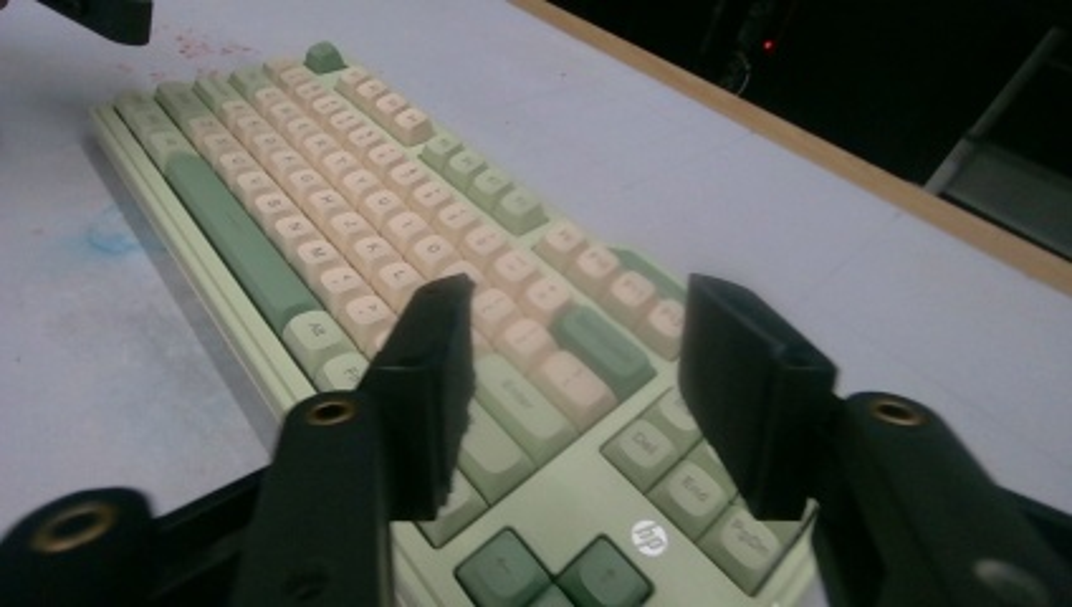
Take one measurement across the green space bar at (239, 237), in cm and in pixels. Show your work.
Real size ≈ 1.8 cm
Edge pixels: (218, 253), (257, 225)
Size in the image = √((257 − 218)² + (253 − 225)²) = 48 px
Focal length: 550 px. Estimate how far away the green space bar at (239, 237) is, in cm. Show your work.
Depth = focal length × real size ÷ size in the image = 550 × 1.8 ÷ 48 = 20.6 cm
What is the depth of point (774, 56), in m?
1.770
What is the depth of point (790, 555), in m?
0.157
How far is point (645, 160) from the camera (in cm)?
36.7
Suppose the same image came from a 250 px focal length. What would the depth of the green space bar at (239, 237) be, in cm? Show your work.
Depth = focal length × real size ÷ size in the image = 250 × 1.8 ÷ 48 = 9.4 cm
